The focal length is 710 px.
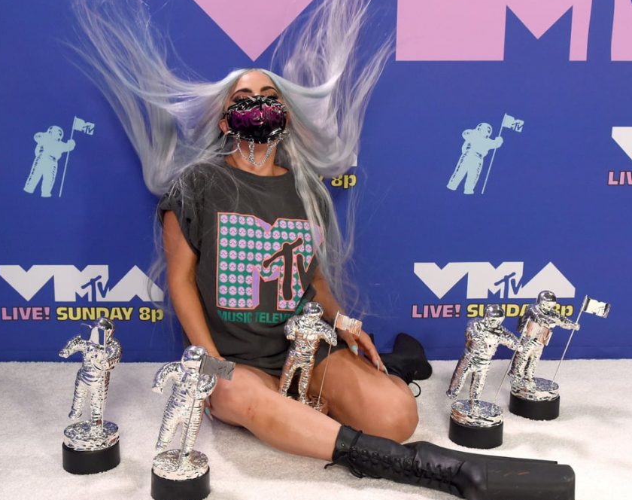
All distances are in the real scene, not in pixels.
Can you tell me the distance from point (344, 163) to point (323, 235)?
22 cm

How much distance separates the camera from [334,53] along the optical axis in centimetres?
184

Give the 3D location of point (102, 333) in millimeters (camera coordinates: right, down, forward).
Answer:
(-429, 169, 1422)

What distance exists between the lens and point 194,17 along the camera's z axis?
183 centimetres

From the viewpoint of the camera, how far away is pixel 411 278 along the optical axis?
203cm

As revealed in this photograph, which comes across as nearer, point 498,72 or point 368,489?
point 368,489

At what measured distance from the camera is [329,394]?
5.48 feet

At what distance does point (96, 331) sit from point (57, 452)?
0.29 m

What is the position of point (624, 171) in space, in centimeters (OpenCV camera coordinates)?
(87, -22, 201)

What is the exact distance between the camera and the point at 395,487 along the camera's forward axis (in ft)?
4.56

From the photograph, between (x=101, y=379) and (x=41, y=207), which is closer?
(x=101, y=379)

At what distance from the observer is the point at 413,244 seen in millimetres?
2009

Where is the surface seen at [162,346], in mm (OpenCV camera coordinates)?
(-435, 275, 2012)

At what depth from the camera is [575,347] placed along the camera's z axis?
2.10 m

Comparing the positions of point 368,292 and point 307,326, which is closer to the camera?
point 307,326

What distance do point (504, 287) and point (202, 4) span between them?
1.14m

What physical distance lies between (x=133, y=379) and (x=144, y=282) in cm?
27

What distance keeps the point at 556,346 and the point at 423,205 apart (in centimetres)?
58

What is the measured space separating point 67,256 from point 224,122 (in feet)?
1.96

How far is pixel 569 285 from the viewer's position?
6.78ft

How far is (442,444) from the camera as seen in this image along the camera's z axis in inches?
62.2
